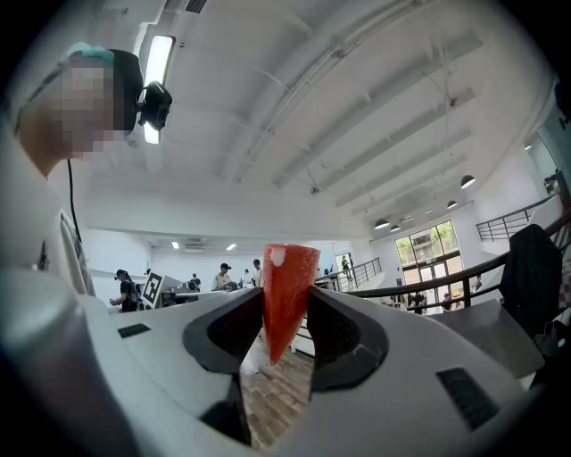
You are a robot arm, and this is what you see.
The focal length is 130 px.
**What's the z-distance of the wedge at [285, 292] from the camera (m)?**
From the lens, the wedge at [285, 292] is about 0.091 m away.

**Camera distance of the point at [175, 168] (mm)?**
The point at [175, 168] appears at a camera distance of 2242 mm.

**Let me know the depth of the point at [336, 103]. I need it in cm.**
From the lens, the point at [336, 103] is about 173.9 cm away.

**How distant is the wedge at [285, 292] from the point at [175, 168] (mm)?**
The point at [175, 168] and the wedge at [285, 292] are 3404 mm apart.

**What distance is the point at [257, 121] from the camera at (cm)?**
From the lens, the point at [257, 121] is about 169.3 cm away.

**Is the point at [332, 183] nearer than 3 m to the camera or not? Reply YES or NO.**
NO

